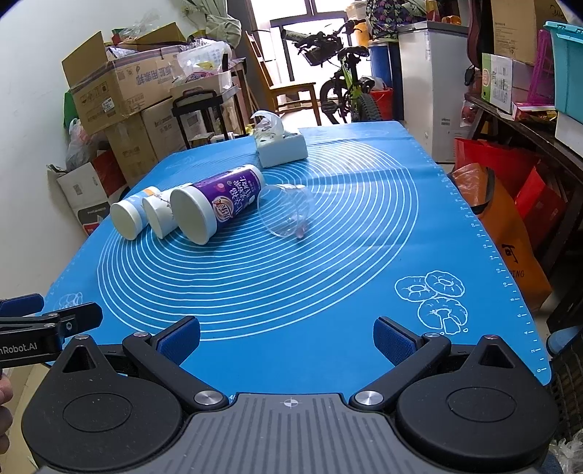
Prompt: Taking the bicycle as the starting point, is the purple cup up or down in the frame?
Response: Down

Prompt: For the tissue box at <288, 148> to reach the location of the bicycle at <351, 97>, what distances along the camera's left/right, up/down and forward/back are needed?
Response: Right 9.8 inches, up 17.7 inches and forward 19.4 inches

Prompt: The purple cup stays put; if you carried the bicycle there, would you move it right or left across the image?
Response: Left

Prompt: Camera-relative depth: does the purple cup move closer or farther to get to the bicycle?
Response: Farther

